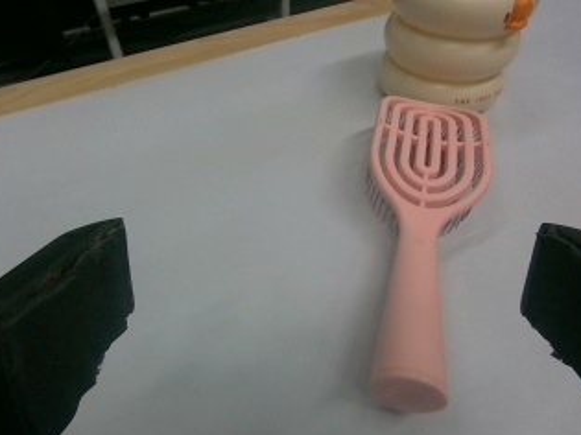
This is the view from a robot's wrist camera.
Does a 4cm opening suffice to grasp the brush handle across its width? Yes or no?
Yes

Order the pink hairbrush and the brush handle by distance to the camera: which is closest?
brush handle

